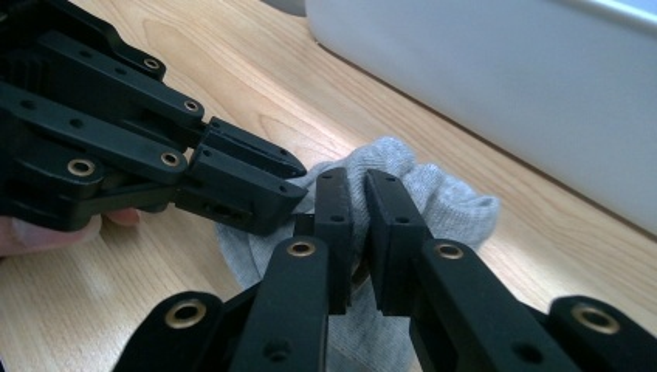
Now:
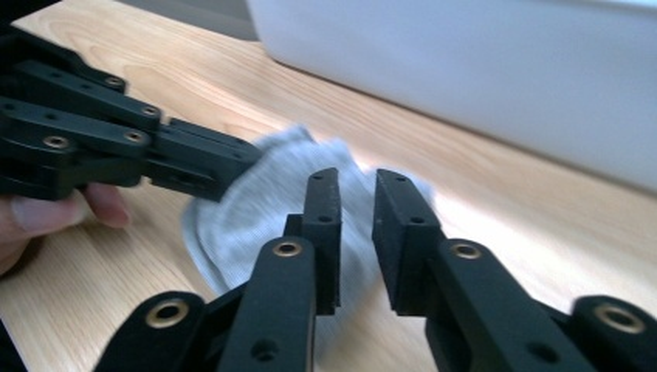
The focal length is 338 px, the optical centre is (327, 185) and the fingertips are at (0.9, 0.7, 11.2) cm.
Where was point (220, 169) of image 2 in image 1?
[262, 203]
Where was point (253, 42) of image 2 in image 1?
[296, 17]
